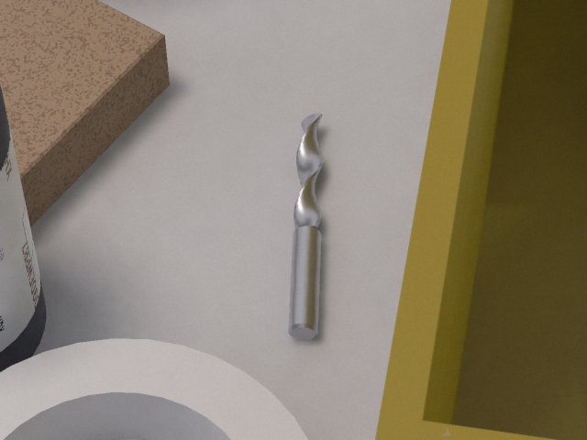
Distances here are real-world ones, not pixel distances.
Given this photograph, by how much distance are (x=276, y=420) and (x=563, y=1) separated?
0.196 meters

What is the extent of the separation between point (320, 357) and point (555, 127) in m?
0.110

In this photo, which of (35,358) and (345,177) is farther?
(345,177)

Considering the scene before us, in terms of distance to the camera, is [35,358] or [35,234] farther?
[35,234]

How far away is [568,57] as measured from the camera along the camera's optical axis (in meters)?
0.601

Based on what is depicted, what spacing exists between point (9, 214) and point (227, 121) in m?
0.117

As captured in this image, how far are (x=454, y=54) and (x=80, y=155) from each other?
0.905ft

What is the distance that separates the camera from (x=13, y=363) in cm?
53.0

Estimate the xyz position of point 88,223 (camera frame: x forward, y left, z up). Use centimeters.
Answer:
(56.7, 6.2, -0.1)

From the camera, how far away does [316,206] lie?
1.849 ft

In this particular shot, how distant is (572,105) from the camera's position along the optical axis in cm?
58.9

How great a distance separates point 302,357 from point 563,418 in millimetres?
75

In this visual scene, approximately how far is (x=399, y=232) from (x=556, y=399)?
0.073 metres

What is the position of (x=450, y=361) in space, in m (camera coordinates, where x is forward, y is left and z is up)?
(0.392, -0.033, -0.029)

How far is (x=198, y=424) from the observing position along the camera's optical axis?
503 millimetres

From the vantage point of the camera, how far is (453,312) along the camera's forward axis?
1.186ft

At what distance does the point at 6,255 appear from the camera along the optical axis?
0.498 m

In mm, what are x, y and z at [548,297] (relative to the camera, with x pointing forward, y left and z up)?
(545, -73, -22)

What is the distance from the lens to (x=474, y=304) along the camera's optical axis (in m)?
0.543

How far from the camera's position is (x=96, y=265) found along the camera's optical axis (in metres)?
0.557
